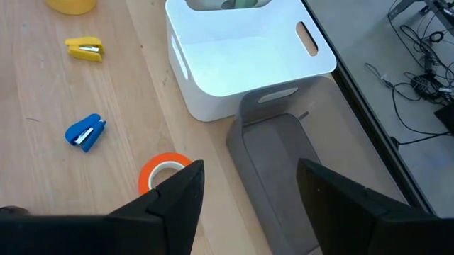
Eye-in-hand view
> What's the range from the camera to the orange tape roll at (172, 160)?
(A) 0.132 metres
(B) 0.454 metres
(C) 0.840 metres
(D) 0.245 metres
D
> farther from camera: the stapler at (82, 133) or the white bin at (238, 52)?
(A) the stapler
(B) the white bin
B
